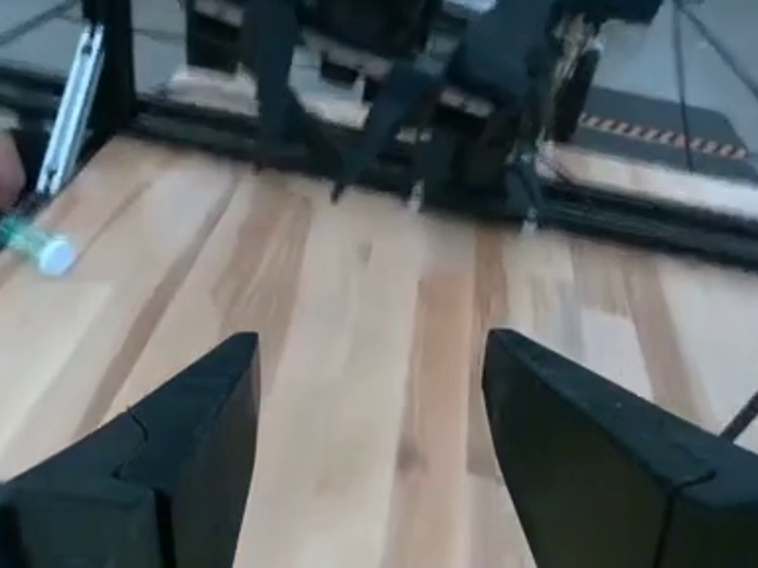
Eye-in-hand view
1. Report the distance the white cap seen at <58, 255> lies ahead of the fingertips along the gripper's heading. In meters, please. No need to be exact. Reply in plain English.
About 0.36 m.
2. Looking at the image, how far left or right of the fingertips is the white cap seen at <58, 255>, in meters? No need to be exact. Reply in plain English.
Roughly 0.21 m to the left.
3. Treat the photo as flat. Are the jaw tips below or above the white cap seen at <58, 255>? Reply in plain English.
In the photo, the jaw tips are below the white cap seen at <58, 255>.
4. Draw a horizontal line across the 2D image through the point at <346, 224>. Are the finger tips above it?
No.
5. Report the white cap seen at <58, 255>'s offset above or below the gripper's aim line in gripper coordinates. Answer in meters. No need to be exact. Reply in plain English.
Shift 0.12 m down.
